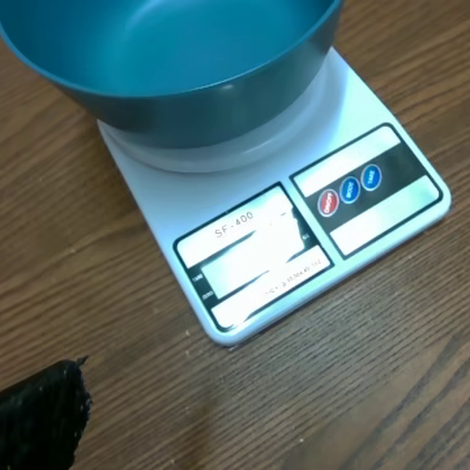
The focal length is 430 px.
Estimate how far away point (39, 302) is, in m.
0.238
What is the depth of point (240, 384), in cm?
21.5
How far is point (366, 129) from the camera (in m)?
0.244
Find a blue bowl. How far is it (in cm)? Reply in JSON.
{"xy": [183, 69], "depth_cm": 24.7}
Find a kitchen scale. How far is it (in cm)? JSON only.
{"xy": [280, 206], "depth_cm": 23.0}
